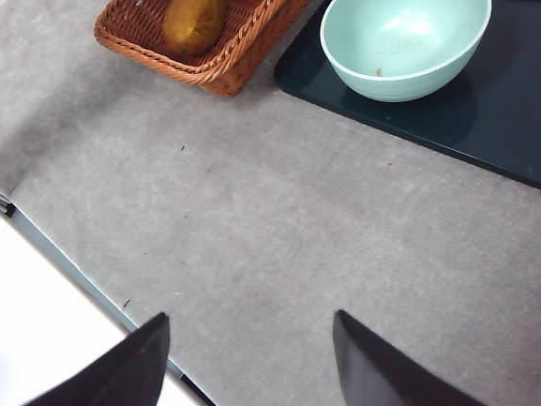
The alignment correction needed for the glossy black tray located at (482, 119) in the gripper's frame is 17.5 cm right and 3.0 cm up.
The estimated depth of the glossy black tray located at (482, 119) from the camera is 32.0 cm.
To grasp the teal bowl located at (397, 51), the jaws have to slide right.
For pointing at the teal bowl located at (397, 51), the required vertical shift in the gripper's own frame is up.
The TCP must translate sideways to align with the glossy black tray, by 17.5 cm right.
